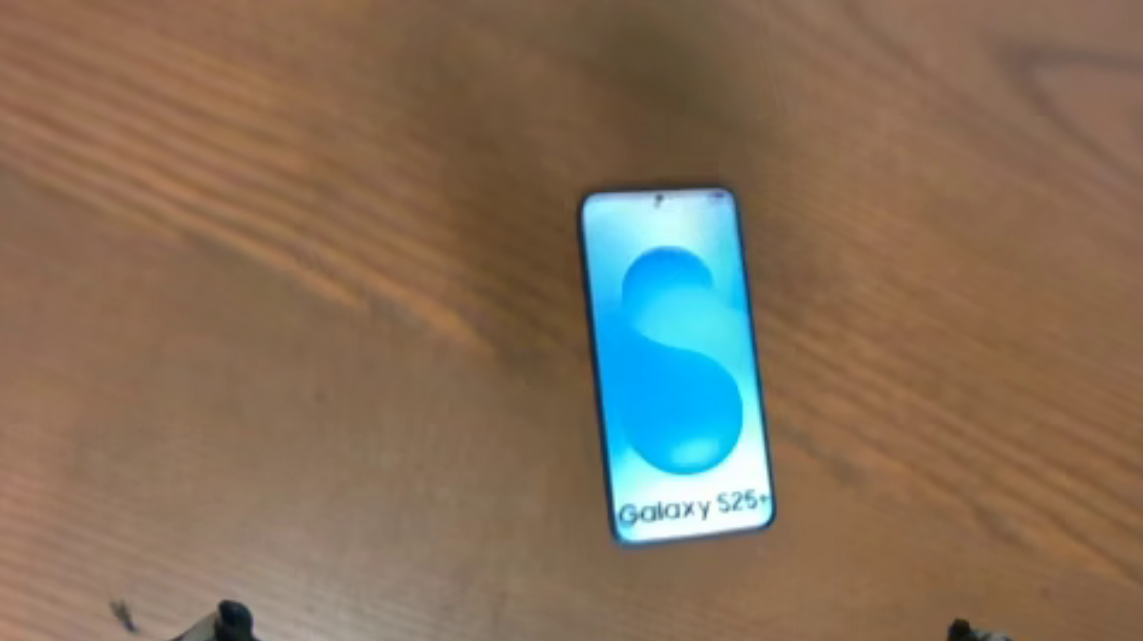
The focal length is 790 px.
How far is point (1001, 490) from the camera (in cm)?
38.1
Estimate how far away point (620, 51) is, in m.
0.369
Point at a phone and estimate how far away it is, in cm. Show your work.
Pixel: (669, 309)
Opposite edges: (656, 190), (696, 535)
Size in pixels = √((696 − 656)² + (535 − 190)²) = 347 px
Real size ≈ 15.5 cm
Depth = focal length × real size ÷ size in pixels = 790 × 15.5 ÷ 347 = 35.3 cm
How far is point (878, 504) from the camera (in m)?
0.368
